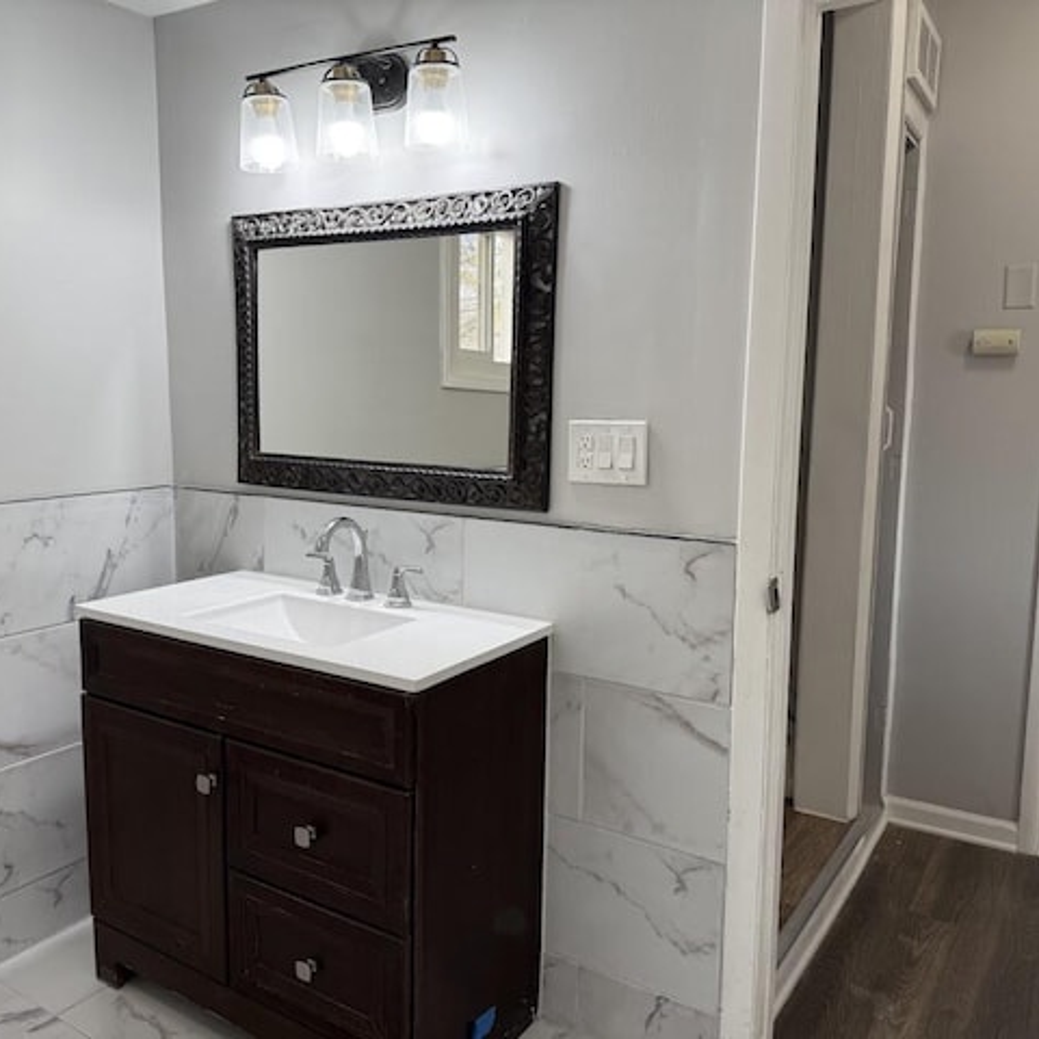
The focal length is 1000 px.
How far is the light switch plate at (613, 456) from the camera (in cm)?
195.1
